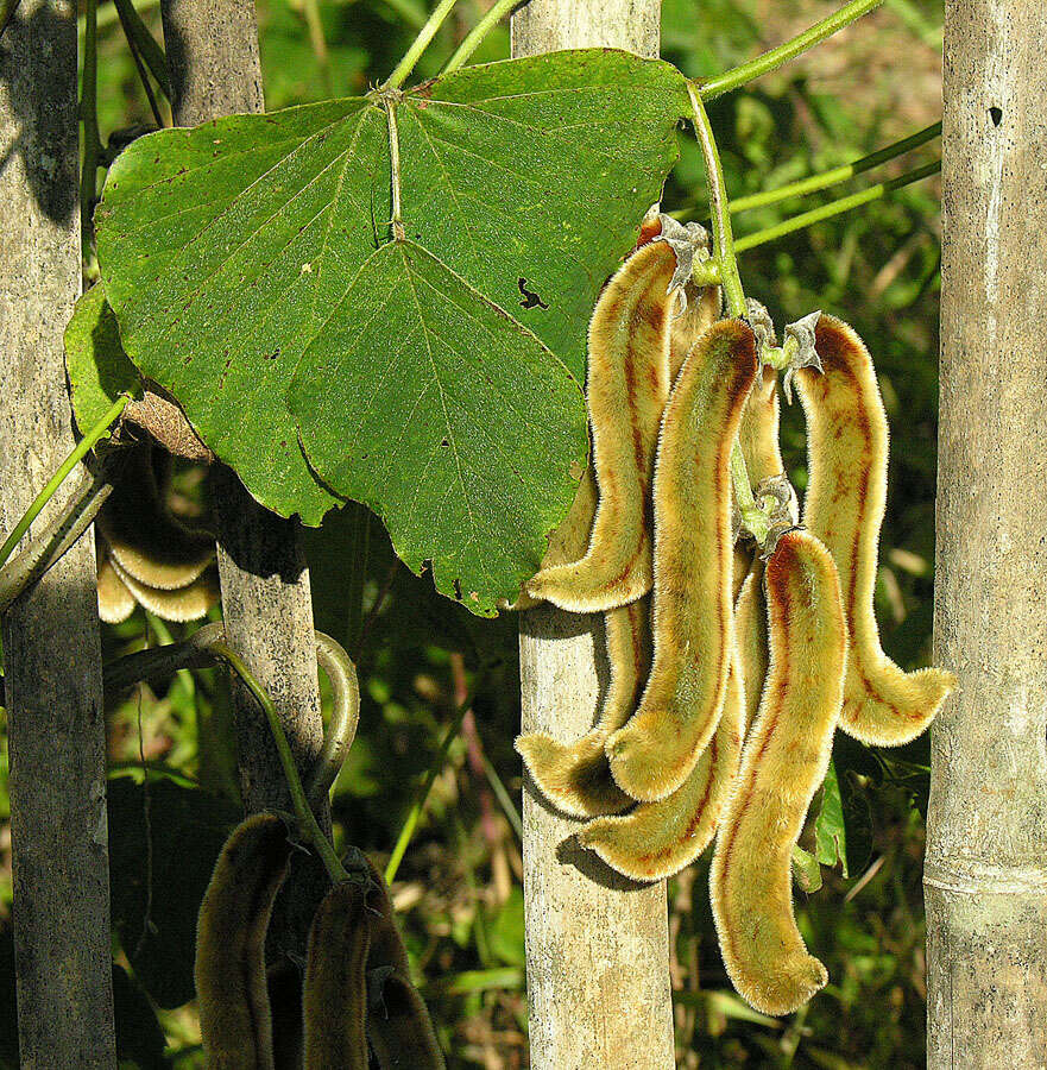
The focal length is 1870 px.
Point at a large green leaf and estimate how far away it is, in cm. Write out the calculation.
Pixel: (396, 316)
Opposite edges: (163, 383), (672, 159)
Apparent size = √((672 - 163)² + (383 - 159)²) = 556 px
Physical size ≈ 10.7 cm
Distance = focal length · physical size / apparent size = 1870 · 10.7 / 556 = 36.0 cm
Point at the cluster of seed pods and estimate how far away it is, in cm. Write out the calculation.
Pixel: (724, 603)
Opposite edges: (700, 228), (742, 995)
Apparent size = √((742 - 700)² + (995 - 228)²) = 768 px
Physical size ≈ 14.5 cm
Distance = focal length · physical size / apparent size = 1870 · 14.5 / 768 = 35.3 cm
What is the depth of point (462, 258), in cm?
36.7
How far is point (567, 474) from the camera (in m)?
0.359
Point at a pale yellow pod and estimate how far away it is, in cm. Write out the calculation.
Pixel: (781, 780)
Opposite edges: (752, 1005), (809, 534)
Apparent size = √((809 - 752)² + (1005 - 534)²) = 474 px
Physical size ≈ 8.8 cm
Distance = focal length · physical size / apparent size = 1870 · 8.8 / 474 = 34.7 cm
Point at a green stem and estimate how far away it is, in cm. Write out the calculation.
Pixel: (287, 763)
Opposite edges: (222, 642), (339, 882)
Apparent size = √((339 - 222)² + (882 - 642)²) = 267 px
Physical size ≈ 5.6 cm
Distance = focal length · physical size / apparent size = 1870 · 5.6 / 267 = 39.2 cm
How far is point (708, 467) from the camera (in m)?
0.342
